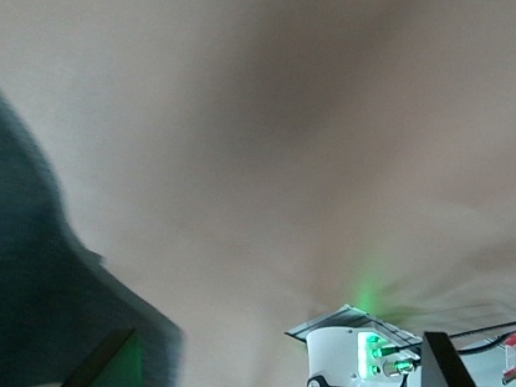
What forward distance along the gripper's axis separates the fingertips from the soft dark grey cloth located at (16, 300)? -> 4.2 centimeters ahead.
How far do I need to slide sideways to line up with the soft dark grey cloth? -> That's 11.8 centimeters left.
